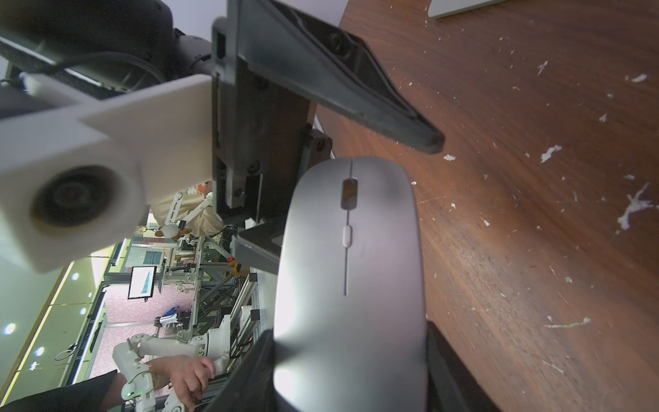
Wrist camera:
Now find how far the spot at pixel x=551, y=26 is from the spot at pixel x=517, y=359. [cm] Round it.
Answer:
I get 24 cm.
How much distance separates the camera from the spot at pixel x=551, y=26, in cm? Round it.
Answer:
Around 18 cm.
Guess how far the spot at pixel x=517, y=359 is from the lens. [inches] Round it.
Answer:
Estimated at 7 in.
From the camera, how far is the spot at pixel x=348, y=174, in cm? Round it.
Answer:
Approximately 10 cm.
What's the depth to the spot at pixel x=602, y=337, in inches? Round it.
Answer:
Estimated at 5 in.
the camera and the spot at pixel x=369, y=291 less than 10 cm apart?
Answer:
yes
